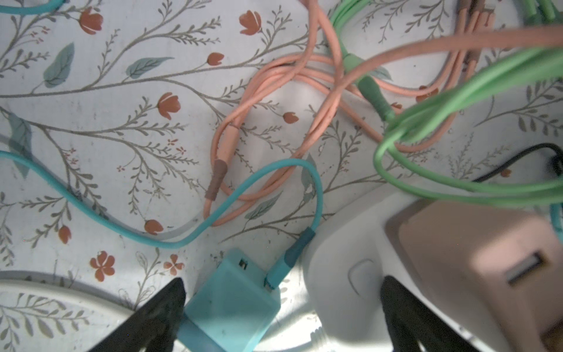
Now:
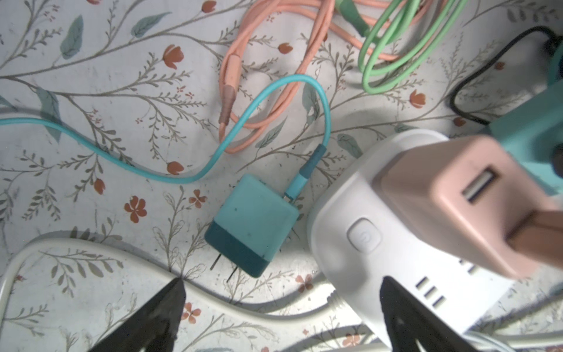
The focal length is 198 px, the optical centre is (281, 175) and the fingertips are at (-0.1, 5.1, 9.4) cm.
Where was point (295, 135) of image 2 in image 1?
[289, 212]
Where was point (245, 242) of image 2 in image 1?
[218, 341]
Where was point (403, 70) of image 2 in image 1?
[409, 162]
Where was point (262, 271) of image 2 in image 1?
out of view
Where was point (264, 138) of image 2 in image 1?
[256, 210]
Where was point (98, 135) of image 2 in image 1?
[71, 177]
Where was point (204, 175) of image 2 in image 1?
[184, 245]
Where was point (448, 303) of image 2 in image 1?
out of view
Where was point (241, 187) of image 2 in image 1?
[219, 275]
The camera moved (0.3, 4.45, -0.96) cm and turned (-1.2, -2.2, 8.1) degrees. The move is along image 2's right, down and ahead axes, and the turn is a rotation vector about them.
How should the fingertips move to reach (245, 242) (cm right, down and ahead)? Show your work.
Same point in image 1: (218, 341)
Lens distortion: small
Corrected for the turn = (218, 341) rotated by (1.2, 2.2, -8.1) degrees = (250, 339)
Disparity in y = 339 - 242 = 97 px
Pixels from centre = 339 - 175 = 164 px
Depth = (focal length × move down - pixels from centre × move ahead) / disparity = (198 × 4.45 - 164 × (-0.96)) / 97 = (881.1 - (-157.44)) / 97 = 1038.54 / 97 = 10.7 cm
Right of the camera ≈ -2.0 cm
Down from the camera ≈ 3.4 cm
From the fingertips = (right, down, depth) - fingertips = (-2.0, 3.4, 10.7) - (-0.1, 5.1, 9.4) = (-1.9, -1.7, 1.3) cm
Would closing now pinch that exact spot? no
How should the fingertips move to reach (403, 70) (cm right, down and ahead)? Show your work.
Same point in image 1: (409, 162)
Lens distortion: small, but non-square pixels can throw off triangulation
Depth ≈ 13.6 cm
Right of the camera ≈ 8.4 cm
Down from the camera ≈ -6.7 cm
From the fingertips = (right, down, depth) - fingertips = (8.4, -6.7, 13.6) - (-0.1, 5.1, 9.4) = (8.5, -11.8, 4.2) cm
Would closing now pinch that exact spot? no
